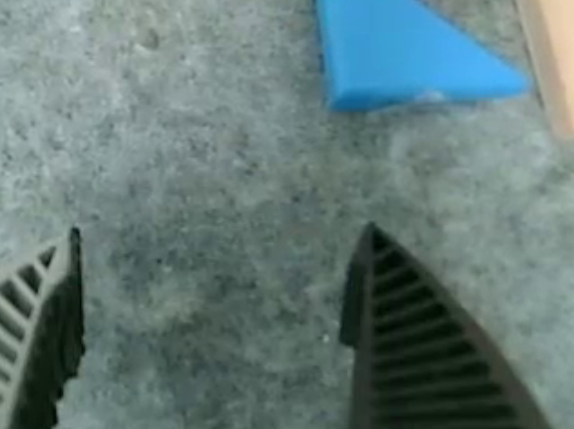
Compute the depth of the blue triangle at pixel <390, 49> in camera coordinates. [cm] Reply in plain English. Roughly 14.9 centimetres from the viewpoint.
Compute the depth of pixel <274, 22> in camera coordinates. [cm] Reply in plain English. Roughly 15.7 centimetres from the viewpoint.
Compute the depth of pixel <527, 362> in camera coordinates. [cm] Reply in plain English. Roughly 15.3 centimetres from the viewpoint.
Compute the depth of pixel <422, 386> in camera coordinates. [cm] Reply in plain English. Roughly 10.0 centimetres from the viewpoint.
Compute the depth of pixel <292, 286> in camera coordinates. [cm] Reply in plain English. Roughly 15.0 centimetres from the viewpoint.
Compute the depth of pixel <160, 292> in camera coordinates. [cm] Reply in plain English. Roughly 14.7 centimetres from the viewpoint.
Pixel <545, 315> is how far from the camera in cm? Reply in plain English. I'd say 15.4 centimetres.
